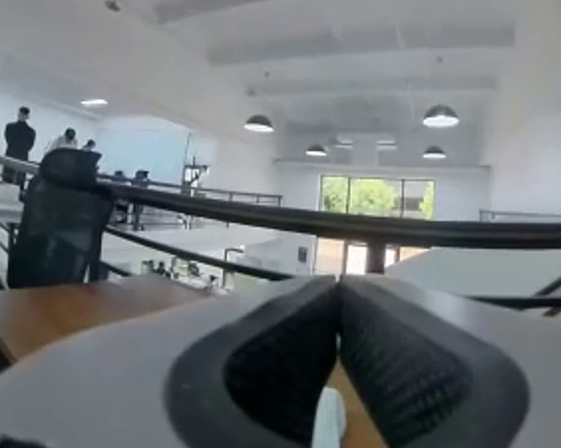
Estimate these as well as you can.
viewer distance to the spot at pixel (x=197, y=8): 3.50 metres.
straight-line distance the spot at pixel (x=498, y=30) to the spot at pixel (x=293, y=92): 3.86 metres.
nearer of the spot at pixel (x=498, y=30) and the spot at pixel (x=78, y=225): The spot at pixel (x=78, y=225).
